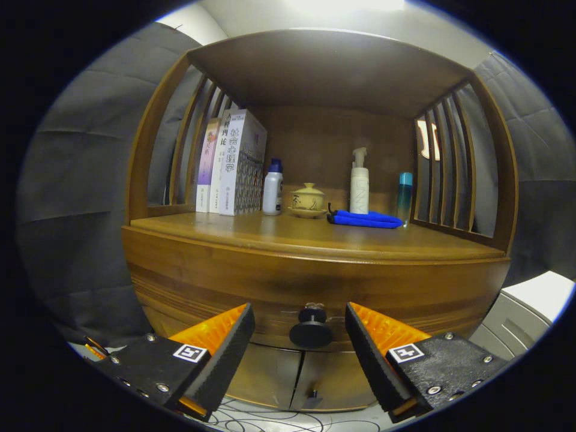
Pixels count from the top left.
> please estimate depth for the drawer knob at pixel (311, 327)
roughly 5.0 in
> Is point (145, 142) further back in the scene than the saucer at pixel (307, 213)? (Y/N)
N
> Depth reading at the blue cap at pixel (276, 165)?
roughly 16.2 in
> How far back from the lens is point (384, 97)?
roughly 14.2 in
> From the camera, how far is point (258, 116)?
roughly 20.5 in
